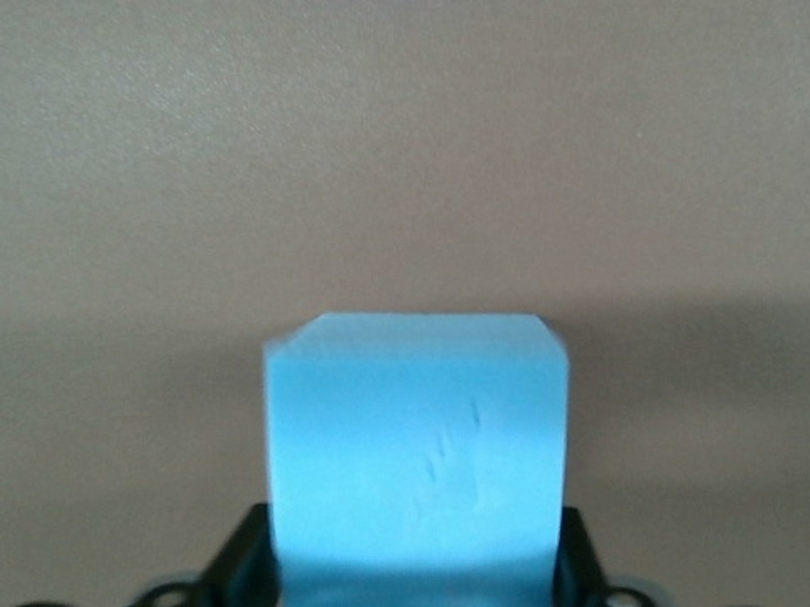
Q1. How far away from the fingertips is the blue block at [415, 424]?
(a) 26 mm (b) 53 mm
A1. (b)

